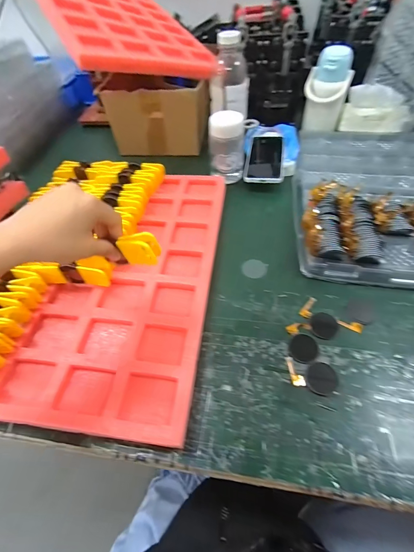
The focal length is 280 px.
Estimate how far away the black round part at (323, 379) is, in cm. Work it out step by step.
Opposite edges: (321, 362), (321, 396)
Real span ~ 4.3 cm
Apparent span = 396 - 362 = 34 px
Distance = focal length * real span / apparent span = 280 * 4.3 / 34 = 35.4 cm
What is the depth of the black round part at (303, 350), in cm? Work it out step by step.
Opposite edges: (288, 349), (318, 349)
Real span ~ 4.2 cm
Apparent span = 318 - 288 = 30 px
Distance = focal length * real span / apparent span = 280 * 4.2 / 30 = 39.2 cm
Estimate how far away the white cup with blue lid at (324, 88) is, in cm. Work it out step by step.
Opposite edges: (340, 44), (312, 131)
Real span ~ 21.1 cm
Apparent span = sqrt((340 - 312)**2 + (131 - 44)**2) = 91 px
Distance = focal length * real span / apparent span = 280 * 21.1 / 91 = 64.9 cm
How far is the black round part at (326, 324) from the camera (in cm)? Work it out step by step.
Opposite edges: (310, 325), (339, 325)
Real span ~ 4.1 cm
Apparent span = 339 - 310 = 29 px
Distance = focal length * real span / apparent span = 280 * 4.1 / 29 = 39.6 cm
